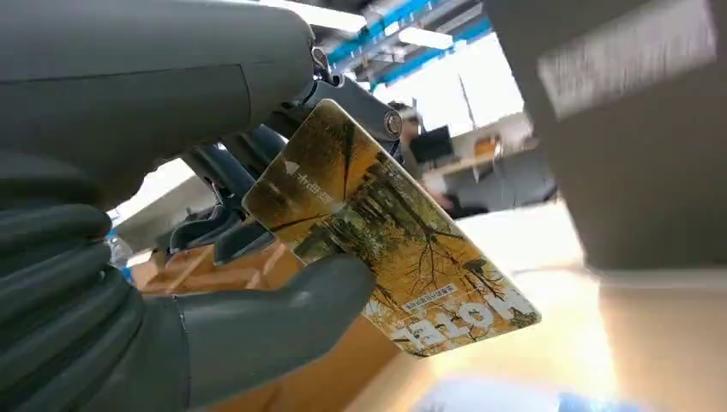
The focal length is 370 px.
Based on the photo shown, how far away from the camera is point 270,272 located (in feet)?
0.62

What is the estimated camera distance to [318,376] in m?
0.21

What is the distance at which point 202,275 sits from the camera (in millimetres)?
257

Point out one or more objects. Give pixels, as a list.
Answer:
- card [389,233]
